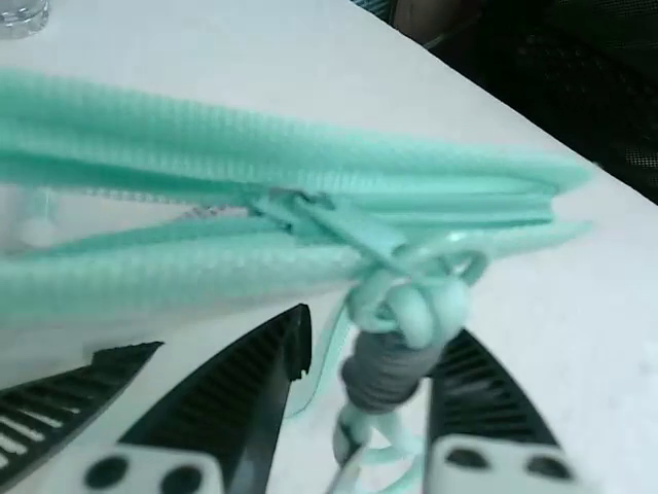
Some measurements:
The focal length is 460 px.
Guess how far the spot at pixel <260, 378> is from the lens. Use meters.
0.103 m from the camera.
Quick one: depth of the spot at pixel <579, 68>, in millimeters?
It's roughly 632 mm from the lens.
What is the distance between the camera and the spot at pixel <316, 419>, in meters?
0.249 m or so.
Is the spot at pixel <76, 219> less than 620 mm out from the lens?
yes
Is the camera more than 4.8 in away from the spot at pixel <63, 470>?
no
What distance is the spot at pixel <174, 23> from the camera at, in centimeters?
That's 41.0 cm.
